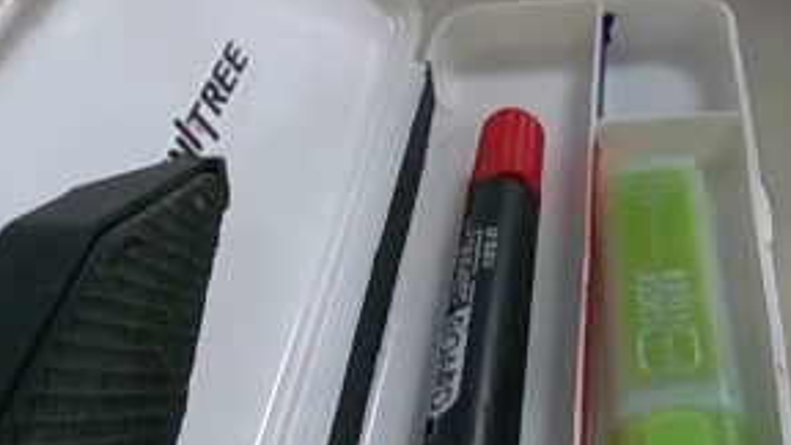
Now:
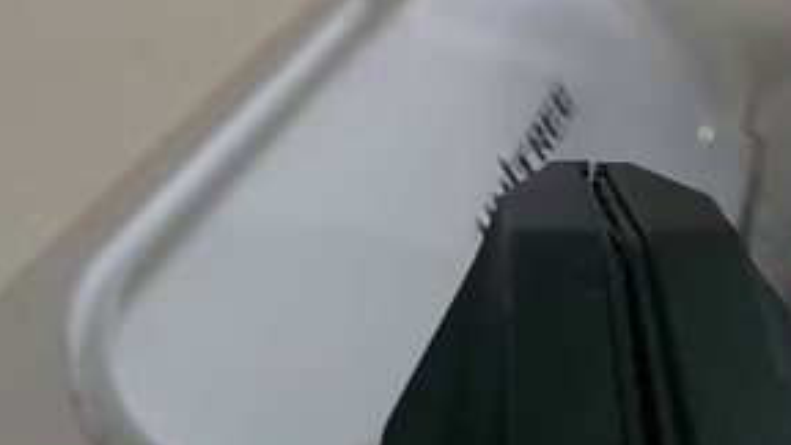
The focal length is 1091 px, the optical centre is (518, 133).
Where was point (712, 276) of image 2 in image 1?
on the gripper
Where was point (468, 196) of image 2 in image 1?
[123, 141]
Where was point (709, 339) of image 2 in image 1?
on the gripper
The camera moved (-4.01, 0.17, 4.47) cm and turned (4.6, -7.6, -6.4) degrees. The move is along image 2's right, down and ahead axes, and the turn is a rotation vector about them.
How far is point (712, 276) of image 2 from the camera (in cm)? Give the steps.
Match in image 1: it moves with the camera, so can't triangulate
Depth by eye ~ 7.2 cm
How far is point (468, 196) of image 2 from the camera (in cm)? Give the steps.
Match in image 1: (123, 141)
Lens distortion: small
Corrected for the turn = (123, 141) rotated by (-4.6, 7.6, 6.4) degrees = (276, 192)
Shift in x = 276 - 468 = -192 px
Pixels from centre = 276 - 518 = -242 px
Depth = (focal length * move right - pixels from centre * move ahead) / shift = (1091 * (-4.01) - (-242) * 4.47) / (-192) = (-4374.91 - (-1081.74)) / (-192) = -3293.17 / (-192) = 17.2 cm
